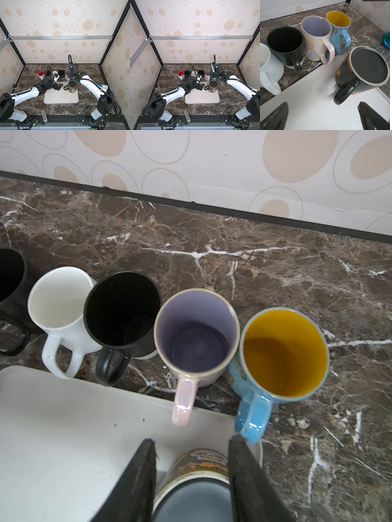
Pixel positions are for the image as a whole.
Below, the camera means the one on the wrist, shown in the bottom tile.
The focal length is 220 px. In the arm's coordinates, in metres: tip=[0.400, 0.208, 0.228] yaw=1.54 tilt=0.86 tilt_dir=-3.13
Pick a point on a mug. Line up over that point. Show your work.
Mug: pixel (196, 472)
Going straight down, the gripper lands at: (198, 431)
Gap right in the picture ~ 0.000 m
Gap up in the picture ~ -0.025 m
Picture right, in the arm's axes = (cos(yaw), sin(yaw)) = (cos(1.54), sin(1.54)) = (0.031, 1.000)
Picture up, in the arm's axes = (-sin(yaw), cos(yaw)) = (-1.000, 0.031)
Move = gap right * picture right + gap up * picture up = 0.000 * (0.031, 1.000) + (-0.025) * (-1.000, 0.031) = (0.025, -0.001) m
Goal = tip + move = (0.400, 0.208) + (0.025, -0.001) = (0.425, 0.207) m
Distance to move = sqrt(0.025**2 + (-0.001)**2) = 0.025 m
Lined up before the move (within 0.02 m)? 0.025 >= 0.02, so no
